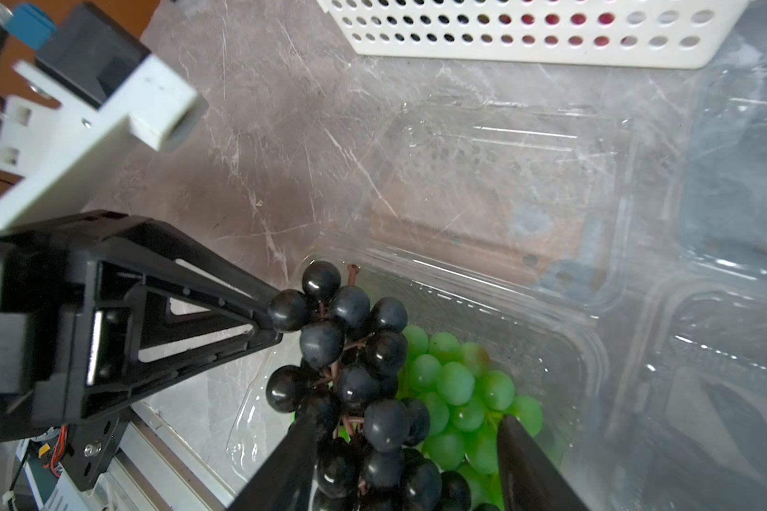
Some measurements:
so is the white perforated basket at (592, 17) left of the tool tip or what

No.

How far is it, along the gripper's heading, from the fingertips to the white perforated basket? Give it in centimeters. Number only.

16.5

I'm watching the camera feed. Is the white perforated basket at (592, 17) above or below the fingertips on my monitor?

Above.

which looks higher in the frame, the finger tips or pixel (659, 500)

The finger tips.

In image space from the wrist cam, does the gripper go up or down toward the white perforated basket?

up

